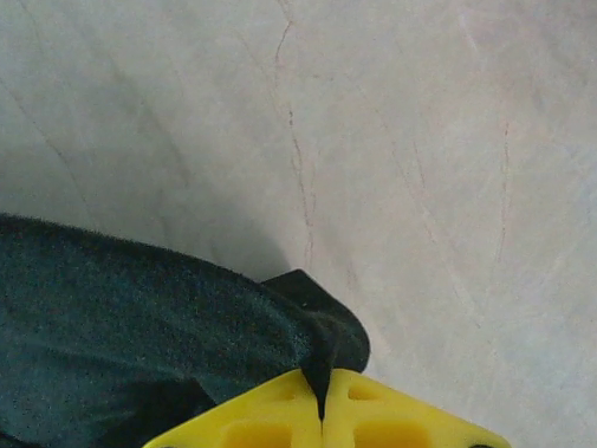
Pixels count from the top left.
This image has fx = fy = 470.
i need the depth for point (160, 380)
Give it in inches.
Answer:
7.5
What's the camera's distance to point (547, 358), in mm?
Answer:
281
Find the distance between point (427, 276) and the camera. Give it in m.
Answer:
0.236
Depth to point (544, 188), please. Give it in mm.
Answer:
248
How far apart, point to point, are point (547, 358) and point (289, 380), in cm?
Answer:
25.7
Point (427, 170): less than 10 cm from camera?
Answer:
No.
